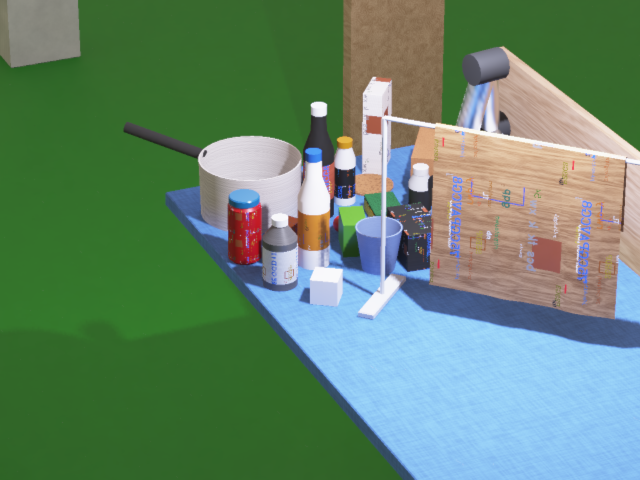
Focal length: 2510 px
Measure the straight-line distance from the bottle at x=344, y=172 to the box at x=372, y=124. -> ~0.15 m.
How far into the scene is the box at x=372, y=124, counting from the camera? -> ~4.99 m.
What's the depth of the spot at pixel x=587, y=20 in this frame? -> ~7.90 m.
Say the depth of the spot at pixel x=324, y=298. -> ~4.56 m.
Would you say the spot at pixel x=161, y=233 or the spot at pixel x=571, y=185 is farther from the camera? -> The spot at pixel x=161, y=233.
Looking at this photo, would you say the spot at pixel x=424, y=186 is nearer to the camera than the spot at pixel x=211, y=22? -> Yes.
